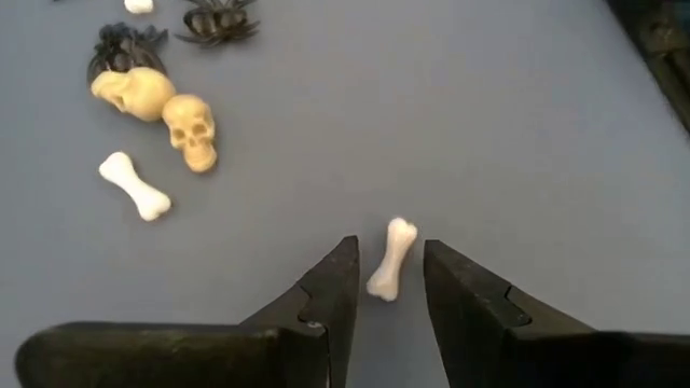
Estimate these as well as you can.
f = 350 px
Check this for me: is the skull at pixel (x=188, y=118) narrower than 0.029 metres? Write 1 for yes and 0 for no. 1
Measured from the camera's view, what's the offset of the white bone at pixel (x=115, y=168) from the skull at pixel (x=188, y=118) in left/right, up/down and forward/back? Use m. 0.02 metres left, 0.02 metres down and 0.00 metres forward
